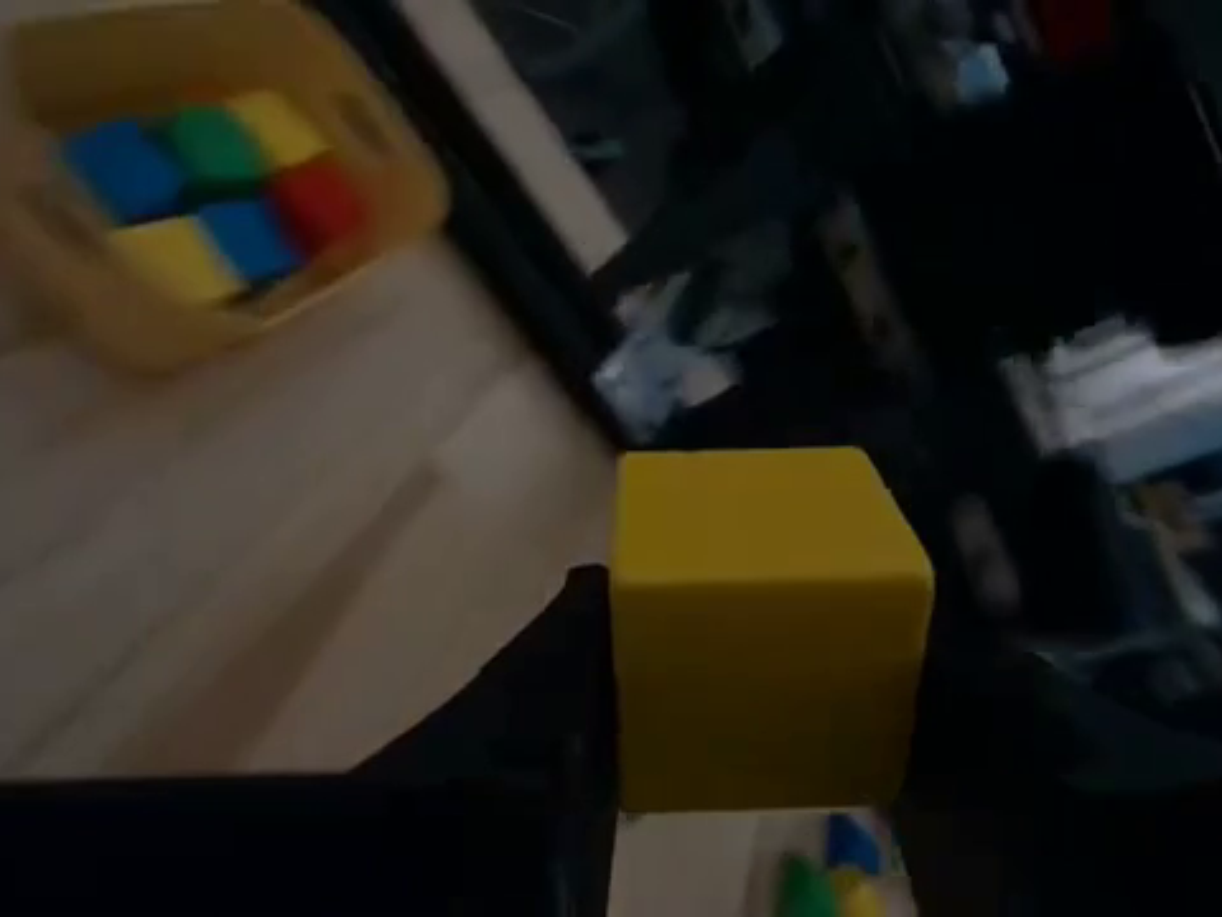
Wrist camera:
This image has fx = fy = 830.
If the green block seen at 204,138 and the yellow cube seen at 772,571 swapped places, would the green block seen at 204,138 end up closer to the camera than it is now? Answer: yes
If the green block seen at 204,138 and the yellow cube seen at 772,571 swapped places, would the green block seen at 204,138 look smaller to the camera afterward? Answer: no
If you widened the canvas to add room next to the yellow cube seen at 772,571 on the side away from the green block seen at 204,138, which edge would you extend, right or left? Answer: right
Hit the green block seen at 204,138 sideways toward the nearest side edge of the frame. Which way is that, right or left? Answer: left
